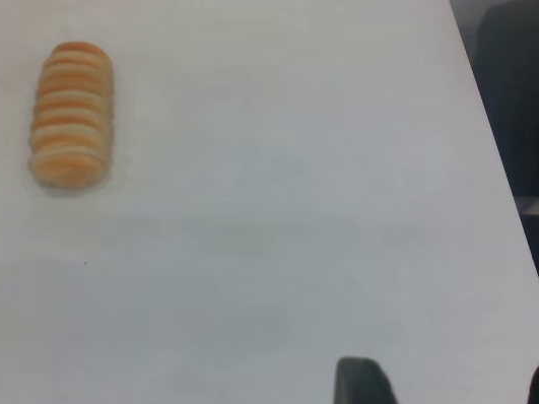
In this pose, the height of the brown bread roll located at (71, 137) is 1.7 inches.
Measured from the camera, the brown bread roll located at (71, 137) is 19.1 inches away.
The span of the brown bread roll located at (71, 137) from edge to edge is 2.5 inches.
